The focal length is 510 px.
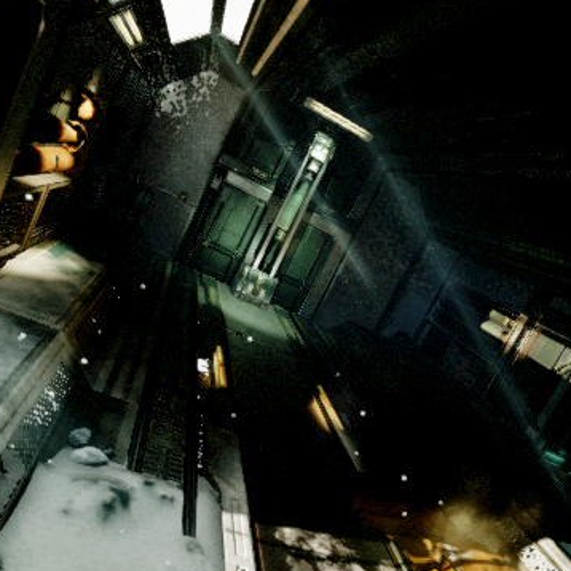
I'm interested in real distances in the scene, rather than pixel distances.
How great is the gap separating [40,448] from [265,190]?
8923mm

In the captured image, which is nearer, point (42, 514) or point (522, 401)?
point (42, 514)

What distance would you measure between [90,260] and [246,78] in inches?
189

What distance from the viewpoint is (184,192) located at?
11.5m

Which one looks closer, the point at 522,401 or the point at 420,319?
the point at 522,401

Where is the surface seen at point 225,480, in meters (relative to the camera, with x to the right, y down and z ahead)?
(-0.50, 1.68, 4.33)

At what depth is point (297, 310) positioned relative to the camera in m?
12.6

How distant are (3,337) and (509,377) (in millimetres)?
8403

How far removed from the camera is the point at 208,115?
36.7 ft

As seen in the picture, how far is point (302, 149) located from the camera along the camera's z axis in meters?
11.7

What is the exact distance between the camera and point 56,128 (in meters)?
5.44

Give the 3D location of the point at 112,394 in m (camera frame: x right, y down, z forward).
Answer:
(-1.65, 1.06, 4.96)

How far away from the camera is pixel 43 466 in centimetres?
343

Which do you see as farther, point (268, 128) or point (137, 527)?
point (268, 128)

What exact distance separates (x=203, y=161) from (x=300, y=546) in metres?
9.00

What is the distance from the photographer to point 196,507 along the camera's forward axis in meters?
3.87

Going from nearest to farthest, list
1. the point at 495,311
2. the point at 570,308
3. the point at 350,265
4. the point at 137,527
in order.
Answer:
the point at 137,527 < the point at 570,308 < the point at 495,311 < the point at 350,265

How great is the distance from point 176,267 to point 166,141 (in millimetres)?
2675

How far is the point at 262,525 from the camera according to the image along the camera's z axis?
4.04 metres

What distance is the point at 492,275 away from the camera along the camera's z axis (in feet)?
36.8

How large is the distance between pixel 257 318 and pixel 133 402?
5620 millimetres

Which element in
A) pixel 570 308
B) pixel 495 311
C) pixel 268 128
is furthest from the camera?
pixel 268 128

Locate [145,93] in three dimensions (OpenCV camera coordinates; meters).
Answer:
(-2.71, -3.75, 10.41)
